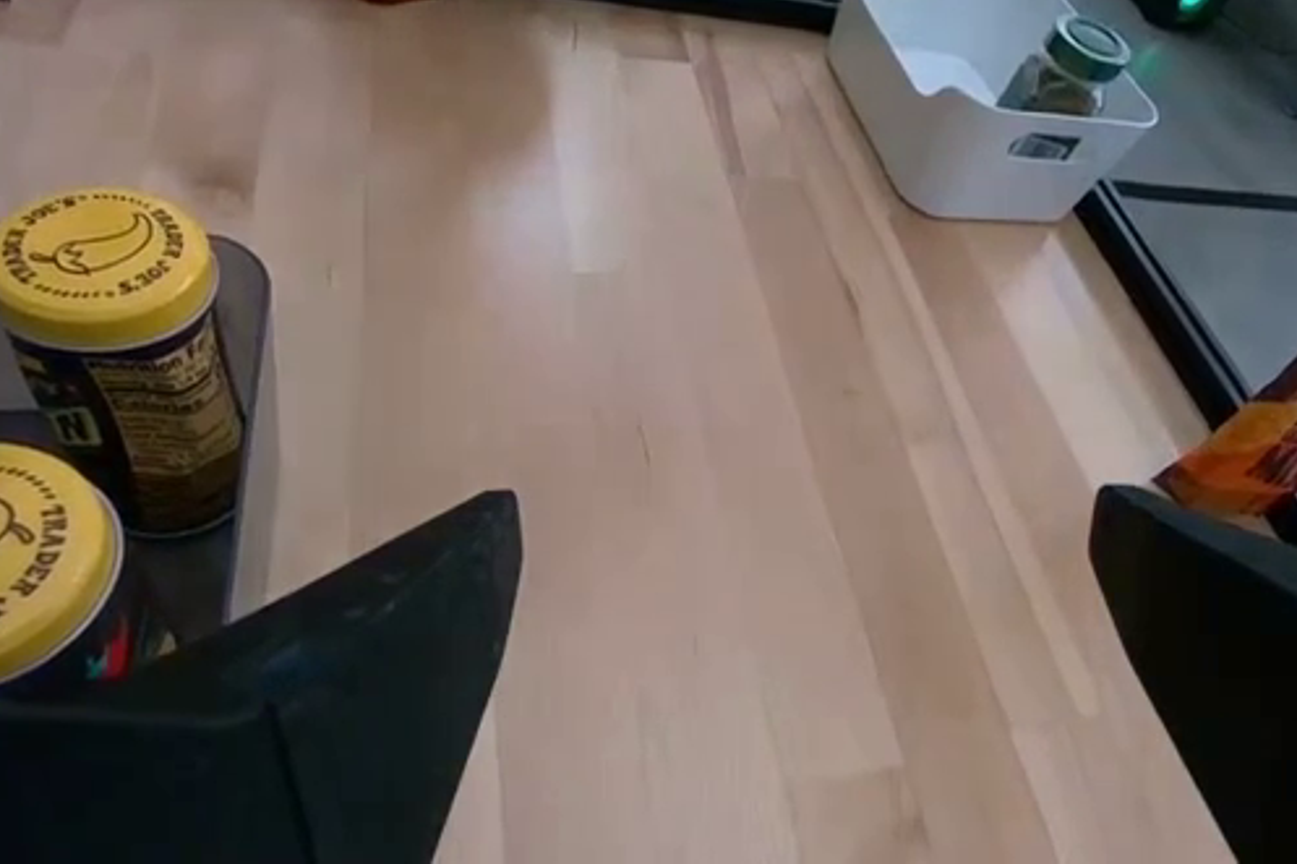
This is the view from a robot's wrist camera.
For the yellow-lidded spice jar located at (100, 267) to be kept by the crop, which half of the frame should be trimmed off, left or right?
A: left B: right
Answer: B
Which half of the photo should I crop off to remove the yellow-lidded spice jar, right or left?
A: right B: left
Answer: B
